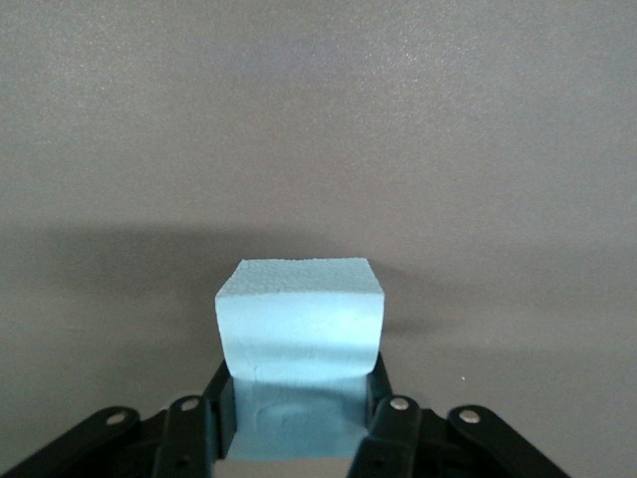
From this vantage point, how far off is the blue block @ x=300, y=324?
Close to 136 millimeters.
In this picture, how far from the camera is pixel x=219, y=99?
173 millimeters.
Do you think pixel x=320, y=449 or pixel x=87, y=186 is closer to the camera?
Pixel x=320, y=449, it seems.
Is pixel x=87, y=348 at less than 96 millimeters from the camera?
No
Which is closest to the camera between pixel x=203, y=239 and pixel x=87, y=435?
Pixel x=87, y=435, I think.
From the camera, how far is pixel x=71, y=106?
That's 171 millimeters.
